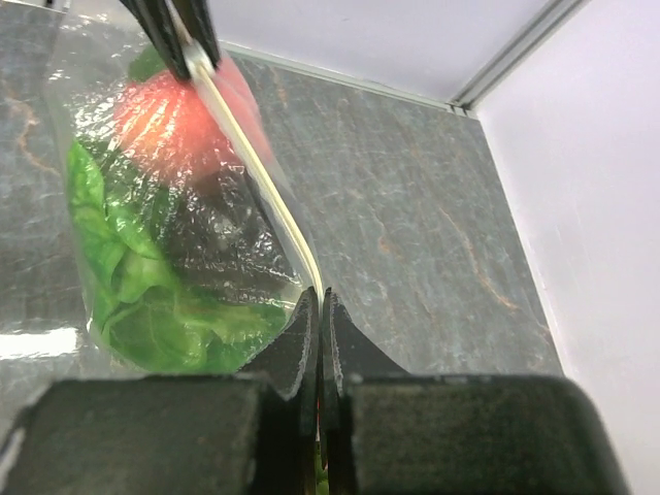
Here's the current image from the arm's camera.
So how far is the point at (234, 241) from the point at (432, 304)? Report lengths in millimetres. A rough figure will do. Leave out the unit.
371

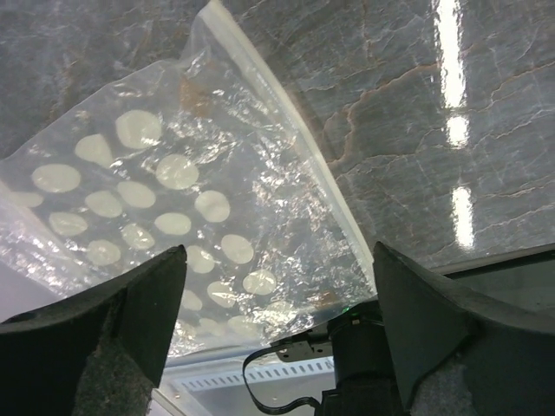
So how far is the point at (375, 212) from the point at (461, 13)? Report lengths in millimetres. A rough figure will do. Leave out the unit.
144

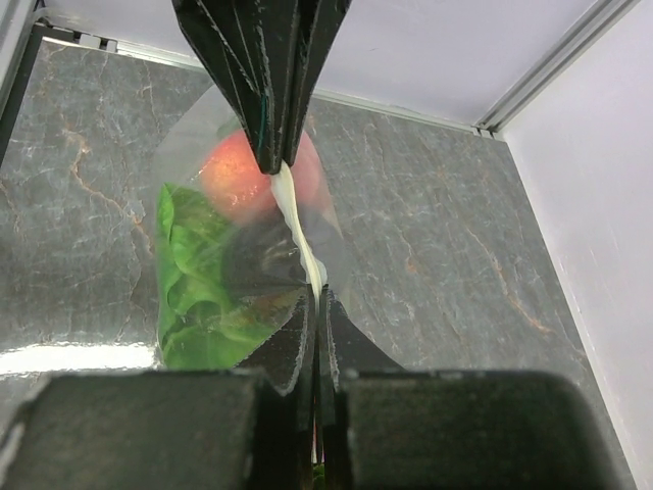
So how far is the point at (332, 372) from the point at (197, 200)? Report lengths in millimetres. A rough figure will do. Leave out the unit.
152

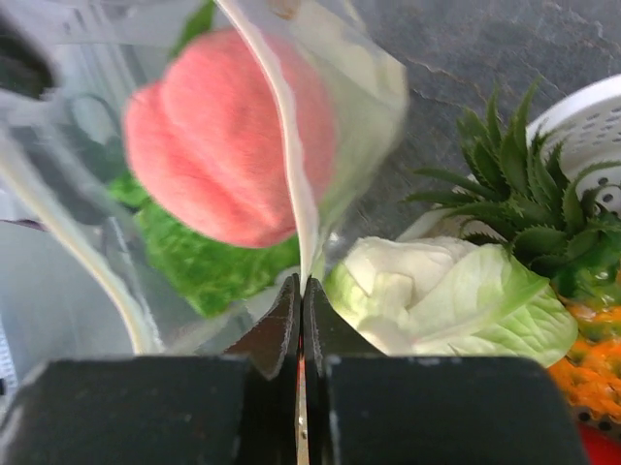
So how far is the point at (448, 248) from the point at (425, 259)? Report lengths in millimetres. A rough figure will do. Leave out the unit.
12

